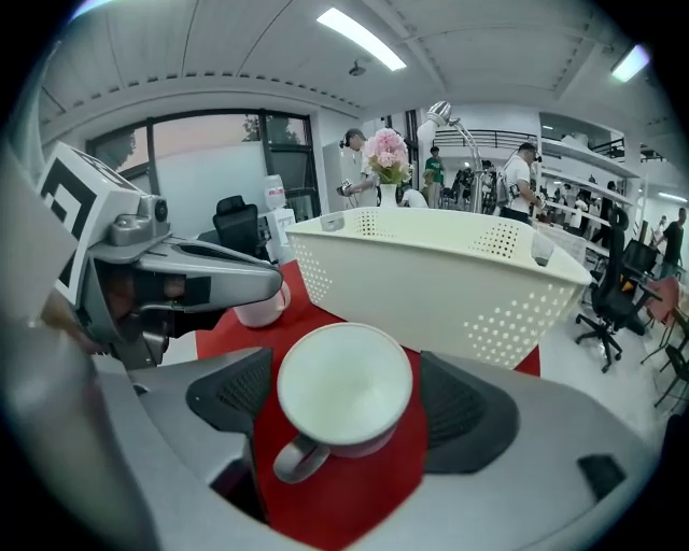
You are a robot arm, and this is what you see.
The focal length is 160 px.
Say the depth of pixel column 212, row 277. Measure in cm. Around 8.4 cm.
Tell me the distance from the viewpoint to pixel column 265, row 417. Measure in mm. Around 126 mm.
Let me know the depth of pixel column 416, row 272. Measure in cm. Around 13.6 cm.
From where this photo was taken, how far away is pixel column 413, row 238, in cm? Around 34.5 cm.
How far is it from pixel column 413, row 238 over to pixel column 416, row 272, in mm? Around 243 mm.
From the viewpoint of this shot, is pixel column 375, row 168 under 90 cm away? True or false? True.
